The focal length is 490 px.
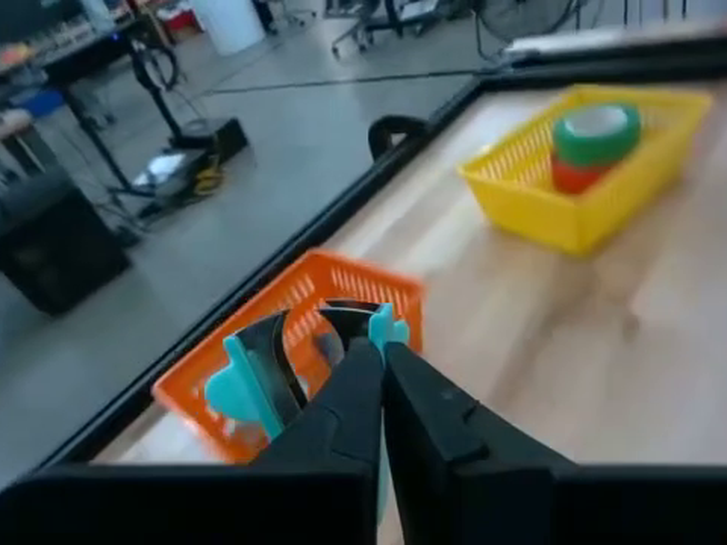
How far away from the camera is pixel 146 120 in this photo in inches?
169.05

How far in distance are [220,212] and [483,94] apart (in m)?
2.253

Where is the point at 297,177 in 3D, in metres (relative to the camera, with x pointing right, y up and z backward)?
(-0.367, 0.521, -2.696)

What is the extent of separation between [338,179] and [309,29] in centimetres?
337.7

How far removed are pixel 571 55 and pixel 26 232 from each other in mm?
2377

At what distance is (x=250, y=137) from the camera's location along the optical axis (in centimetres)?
343.8

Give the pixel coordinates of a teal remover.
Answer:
(244, 383)

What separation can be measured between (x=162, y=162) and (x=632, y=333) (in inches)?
132.92

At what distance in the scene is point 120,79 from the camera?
5300 mm

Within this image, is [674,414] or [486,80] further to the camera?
[486,80]

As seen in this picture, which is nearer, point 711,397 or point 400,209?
point 711,397

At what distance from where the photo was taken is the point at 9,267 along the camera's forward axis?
214.2 centimetres

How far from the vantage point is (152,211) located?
294.8 centimetres

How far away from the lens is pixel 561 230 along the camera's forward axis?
1.156 ft

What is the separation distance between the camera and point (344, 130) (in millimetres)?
2984

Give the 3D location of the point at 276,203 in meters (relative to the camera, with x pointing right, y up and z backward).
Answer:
(-0.457, 0.358, -2.538)

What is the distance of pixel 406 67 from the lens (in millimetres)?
3452

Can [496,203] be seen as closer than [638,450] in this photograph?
No
